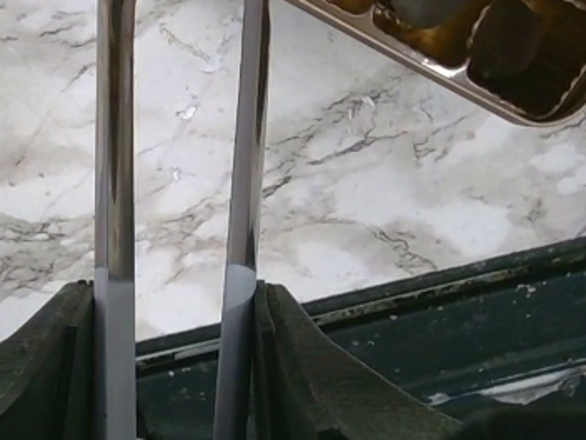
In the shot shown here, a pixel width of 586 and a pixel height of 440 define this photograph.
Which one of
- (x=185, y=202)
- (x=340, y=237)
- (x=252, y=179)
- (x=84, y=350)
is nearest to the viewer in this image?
(x=84, y=350)

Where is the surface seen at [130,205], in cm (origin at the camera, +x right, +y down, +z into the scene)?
(-3.4, -0.3, 13.4)

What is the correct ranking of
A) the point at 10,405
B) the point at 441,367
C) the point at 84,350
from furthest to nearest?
the point at 441,367, the point at 84,350, the point at 10,405

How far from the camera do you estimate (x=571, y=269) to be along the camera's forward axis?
369mm

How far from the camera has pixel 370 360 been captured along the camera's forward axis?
0.37 metres

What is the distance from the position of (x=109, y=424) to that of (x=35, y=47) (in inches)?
7.93

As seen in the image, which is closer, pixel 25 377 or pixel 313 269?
pixel 25 377

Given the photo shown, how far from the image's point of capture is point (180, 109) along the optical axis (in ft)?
0.96

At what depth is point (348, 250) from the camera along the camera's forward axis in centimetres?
34.0

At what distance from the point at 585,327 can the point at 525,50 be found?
0.626ft

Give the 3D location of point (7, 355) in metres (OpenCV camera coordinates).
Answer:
(-0.042, 0.020, 0.093)

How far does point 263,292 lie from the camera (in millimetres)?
131

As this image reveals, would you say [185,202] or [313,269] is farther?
[313,269]

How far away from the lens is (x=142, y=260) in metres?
0.32

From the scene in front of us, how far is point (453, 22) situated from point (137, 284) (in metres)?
0.19

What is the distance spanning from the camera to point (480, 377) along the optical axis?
38.9 cm

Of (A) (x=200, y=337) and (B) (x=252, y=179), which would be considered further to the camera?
(A) (x=200, y=337)

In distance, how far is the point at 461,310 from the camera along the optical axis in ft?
1.21

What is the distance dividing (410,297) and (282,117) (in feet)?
0.41

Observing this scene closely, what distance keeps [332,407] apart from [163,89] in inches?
9.18

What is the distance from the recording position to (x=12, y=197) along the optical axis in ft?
0.97

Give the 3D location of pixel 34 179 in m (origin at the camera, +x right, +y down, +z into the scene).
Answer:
(-0.122, -0.019, 0.295)
